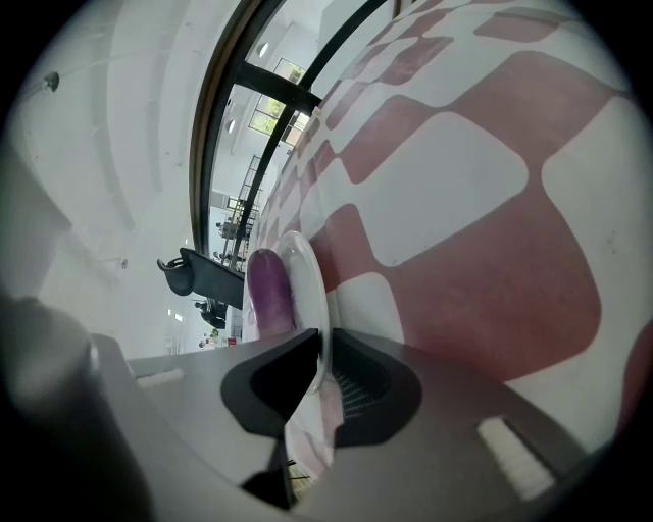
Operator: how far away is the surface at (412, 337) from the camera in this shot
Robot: About 65mm from the camera.
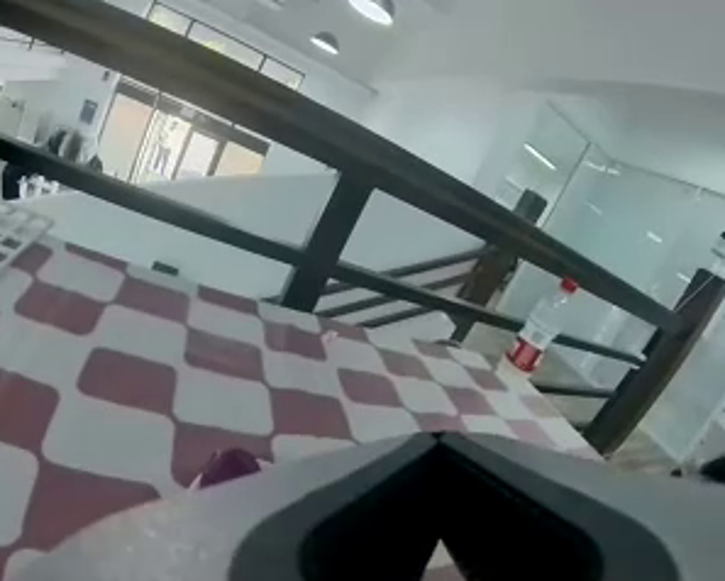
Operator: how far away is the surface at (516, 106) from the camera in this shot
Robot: About 3112mm from the camera.
